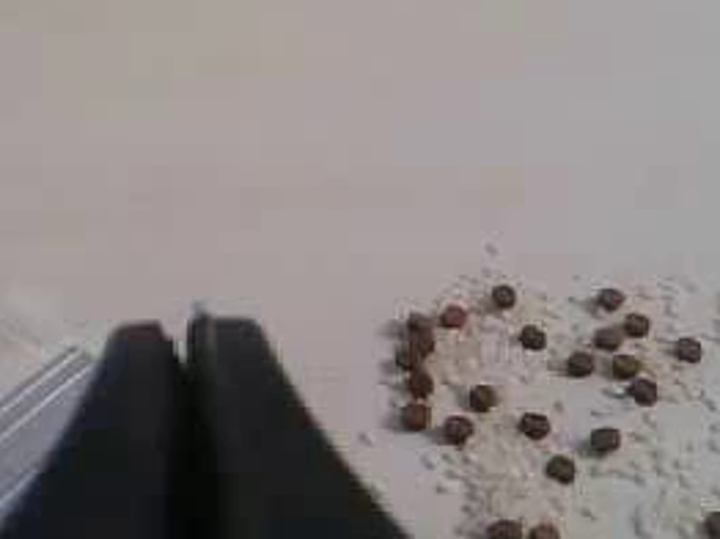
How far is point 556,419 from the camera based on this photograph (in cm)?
39.8

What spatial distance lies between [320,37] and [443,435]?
209 mm

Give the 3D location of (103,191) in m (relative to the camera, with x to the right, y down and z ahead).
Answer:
(-0.086, -0.025, 0.450)

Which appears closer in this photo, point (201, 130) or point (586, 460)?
point (586, 460)

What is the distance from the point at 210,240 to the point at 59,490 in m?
0.35

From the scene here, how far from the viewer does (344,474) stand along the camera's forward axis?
0.305 feet

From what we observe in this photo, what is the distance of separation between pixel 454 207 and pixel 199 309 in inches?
4.00

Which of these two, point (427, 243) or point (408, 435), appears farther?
point (427, 243)

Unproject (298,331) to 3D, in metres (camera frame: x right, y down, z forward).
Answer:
(-0.018, 0.018, 0.411)

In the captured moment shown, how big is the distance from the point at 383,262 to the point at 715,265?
106 mm

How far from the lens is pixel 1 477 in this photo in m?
0.36

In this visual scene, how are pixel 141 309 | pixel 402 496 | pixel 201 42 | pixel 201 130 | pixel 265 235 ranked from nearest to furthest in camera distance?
pixel 402 496, pixel 141 309, pixel 265 235, pixel 201 130, pixel 201 42

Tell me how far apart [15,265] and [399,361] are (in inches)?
4.79

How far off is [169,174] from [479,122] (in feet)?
0.39

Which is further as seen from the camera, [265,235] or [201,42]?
[201,42]

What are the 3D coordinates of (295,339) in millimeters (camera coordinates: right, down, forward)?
(-19, 21, 408)

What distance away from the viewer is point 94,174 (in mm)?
457

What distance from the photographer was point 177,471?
0.308 feet

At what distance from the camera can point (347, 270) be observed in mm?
435

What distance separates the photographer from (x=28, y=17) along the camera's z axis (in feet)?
1.74

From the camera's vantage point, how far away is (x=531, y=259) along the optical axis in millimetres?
450

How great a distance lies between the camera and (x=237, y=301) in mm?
418

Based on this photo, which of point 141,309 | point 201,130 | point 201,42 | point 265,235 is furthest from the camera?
point 201,42
